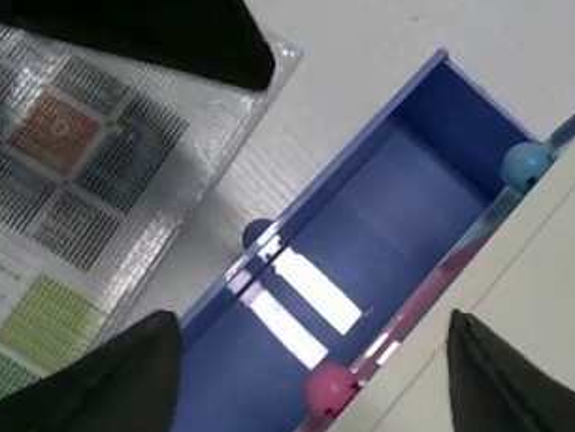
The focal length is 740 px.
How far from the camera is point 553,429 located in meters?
0.085

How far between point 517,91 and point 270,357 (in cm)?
20.3

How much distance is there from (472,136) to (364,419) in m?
0.191

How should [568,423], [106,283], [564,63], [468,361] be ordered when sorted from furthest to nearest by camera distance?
[564,63] > [106,283] > [468,361] > [568,423]

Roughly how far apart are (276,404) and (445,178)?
14.7cm

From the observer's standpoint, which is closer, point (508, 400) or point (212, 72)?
point (508, 400)

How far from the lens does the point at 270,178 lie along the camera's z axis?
1.273 ft

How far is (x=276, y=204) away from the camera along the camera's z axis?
385mm

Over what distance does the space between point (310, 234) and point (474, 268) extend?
0.168 meters

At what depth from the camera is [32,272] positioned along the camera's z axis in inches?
14.31

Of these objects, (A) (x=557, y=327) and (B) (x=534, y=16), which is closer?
(A) (x=557, y=327)

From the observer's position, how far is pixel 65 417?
9.2 centimetres

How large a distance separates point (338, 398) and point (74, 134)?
21.5 centimetres

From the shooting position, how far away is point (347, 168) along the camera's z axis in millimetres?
345

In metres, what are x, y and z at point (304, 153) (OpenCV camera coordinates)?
(0.009, -0.033, 0.393)

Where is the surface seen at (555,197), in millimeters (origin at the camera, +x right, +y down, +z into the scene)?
(84, -6, 227)

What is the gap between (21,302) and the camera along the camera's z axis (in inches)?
14.16

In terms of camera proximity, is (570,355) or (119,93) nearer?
(570,355)

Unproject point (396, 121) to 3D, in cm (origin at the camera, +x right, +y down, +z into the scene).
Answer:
(5.8, -5.0, 39.1)

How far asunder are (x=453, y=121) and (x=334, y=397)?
0.172 metres

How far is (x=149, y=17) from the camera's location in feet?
0.690

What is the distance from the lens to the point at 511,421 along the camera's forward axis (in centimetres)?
8.8

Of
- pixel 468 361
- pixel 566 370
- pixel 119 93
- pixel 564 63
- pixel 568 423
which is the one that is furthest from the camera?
pixel 564 63
